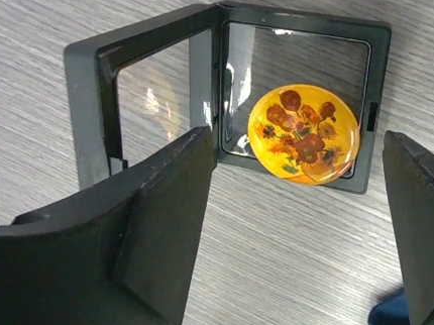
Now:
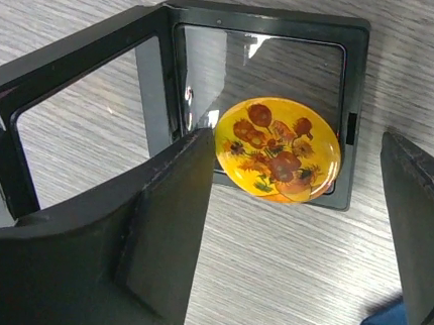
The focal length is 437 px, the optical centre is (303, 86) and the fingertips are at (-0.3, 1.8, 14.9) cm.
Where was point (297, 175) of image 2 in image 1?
[321, 156]
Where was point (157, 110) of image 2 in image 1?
[202, 98]
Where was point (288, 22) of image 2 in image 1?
[323, 21]
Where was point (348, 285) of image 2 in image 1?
[361, 272]
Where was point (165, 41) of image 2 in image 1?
[215, 36]
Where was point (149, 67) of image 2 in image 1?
[199, 59]
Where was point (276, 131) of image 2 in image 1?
[303, 115]
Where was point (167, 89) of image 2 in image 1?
[212, 79]
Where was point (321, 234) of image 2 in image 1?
[338, 222]
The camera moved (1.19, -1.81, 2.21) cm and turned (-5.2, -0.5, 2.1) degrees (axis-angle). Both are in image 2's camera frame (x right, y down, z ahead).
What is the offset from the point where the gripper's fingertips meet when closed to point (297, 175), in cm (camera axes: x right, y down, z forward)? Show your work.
In image 1: (321, 156)
Lens distortion: small
Corrected for the turn = (321, 156) rotated by (5.2, 0.5, -2.1) degrees = (326, 115)
Parallax in y = 115 - 175 = -60 px
Pixels from centre = 115 - 86 = 29 px
Depth = (focal length · move down - pixels from centre · move ahead) / parallax = (437 · (-1.81) - 29 · 2.21) / (-60) = (-790.97 - 64.09) / (-60) = -855.06 / (-60) = 14.3 cm
Right of the camera = (x - centre x) · depth / focal length = (297 - 303) · 14.3 / 437 = -0.2 cm
Down from the camera = (y - centre y) · depth / focal length = (175 - 86) · 14.3 / 437 = 2.9 cm
Offset = (right, down, depth) - fingertips = (-0.2, 2.9, 14.3) - (-0.3, 1.8, 14.9) = (0.1, 1.1, -0.6) cm
Would the fingertips close on that exact spot? yes
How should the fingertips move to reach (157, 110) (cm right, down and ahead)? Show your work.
In image 1: (202, 98)
Lens distortion: small
Corrected for the turn = (202, 98) rotated by (5.2, 0.5, -2.1) degrees = (206, 62)
Parallax in x = 206 - 157 = 49 px
Pixels from centre = 206 - 303 = -97 px
Depth = (focal length · move right - pixels from centre · move ahead) / parallax = (437 · 1.19 - (-97) · 2.21) / 49 = (520.03 - (-214.37)) / 49 = 734.4 / 49 = 15.0 cm
Right of the camera = (x - centre x) · depth / focal length = (157 - 303) · 15.0 / 437 = -5.0 cm
Down from the camera = (y - centre y) · depth / focal length = (110 - 86) · 15.0 / 437 = 0.8 cm
Offset = (right, down, depth) - fingertips = (-5.0, 0.8, 15.0) - (-0.3, 1.8, 14.9) = (-4.7, -1.0, 0.1) cm
Would the fingertips close on that exact spot? maybe
